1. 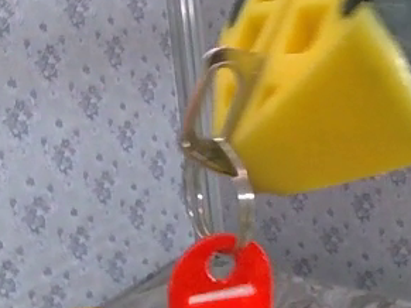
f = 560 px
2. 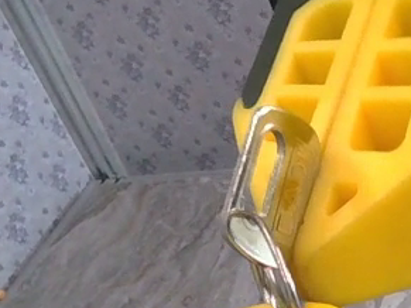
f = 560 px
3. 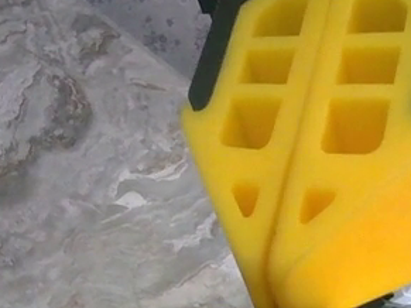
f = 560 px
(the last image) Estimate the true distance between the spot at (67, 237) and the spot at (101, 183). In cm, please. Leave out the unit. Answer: 7.8
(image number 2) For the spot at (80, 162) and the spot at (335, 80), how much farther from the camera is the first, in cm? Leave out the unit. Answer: 87.9
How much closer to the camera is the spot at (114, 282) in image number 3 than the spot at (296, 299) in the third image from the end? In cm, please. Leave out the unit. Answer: 24.8
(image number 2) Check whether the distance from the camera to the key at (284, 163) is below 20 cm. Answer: yes
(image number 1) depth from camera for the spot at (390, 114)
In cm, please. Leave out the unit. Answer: 9.5
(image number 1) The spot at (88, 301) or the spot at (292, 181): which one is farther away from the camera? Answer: spot at (88, 301)
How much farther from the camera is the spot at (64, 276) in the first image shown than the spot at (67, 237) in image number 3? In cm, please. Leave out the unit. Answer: 27.3
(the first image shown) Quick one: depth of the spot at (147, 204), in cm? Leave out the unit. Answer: 93.3
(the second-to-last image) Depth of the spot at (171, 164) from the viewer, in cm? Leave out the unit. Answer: 98.0
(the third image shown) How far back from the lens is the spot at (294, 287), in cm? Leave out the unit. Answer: 8.4
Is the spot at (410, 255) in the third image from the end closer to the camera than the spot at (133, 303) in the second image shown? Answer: no
